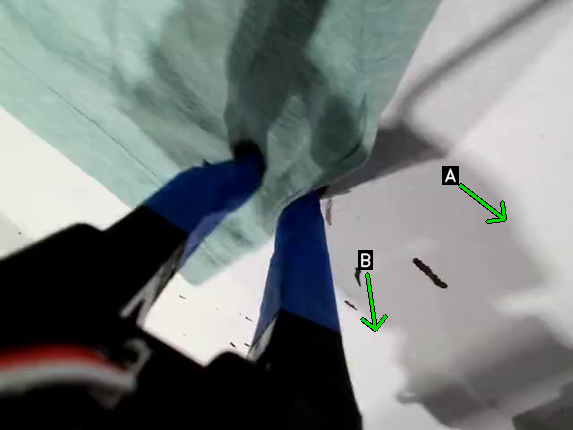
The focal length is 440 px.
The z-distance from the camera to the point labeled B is 164 mm.
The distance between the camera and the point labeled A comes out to 115 mm.
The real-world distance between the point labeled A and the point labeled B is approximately 68 mm.
